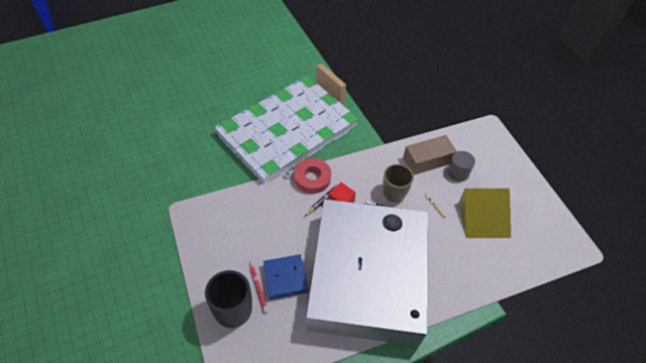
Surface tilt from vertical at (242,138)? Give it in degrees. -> 90
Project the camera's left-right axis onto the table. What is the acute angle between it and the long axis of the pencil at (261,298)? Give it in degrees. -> 70
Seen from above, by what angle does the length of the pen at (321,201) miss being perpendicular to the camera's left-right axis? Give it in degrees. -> 40
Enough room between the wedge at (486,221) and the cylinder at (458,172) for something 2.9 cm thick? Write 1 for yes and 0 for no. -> 1
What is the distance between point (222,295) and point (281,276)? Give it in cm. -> 9.9
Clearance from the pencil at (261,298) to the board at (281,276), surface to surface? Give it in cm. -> 0.7
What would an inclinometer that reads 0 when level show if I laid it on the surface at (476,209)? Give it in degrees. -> 30
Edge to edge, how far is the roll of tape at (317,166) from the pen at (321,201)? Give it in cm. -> 0.9
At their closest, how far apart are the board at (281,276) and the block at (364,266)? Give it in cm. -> 0.6
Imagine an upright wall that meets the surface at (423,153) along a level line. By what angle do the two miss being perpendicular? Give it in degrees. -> 0
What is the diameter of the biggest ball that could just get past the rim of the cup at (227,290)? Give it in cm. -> 5.8
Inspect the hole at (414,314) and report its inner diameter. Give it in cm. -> 1.6
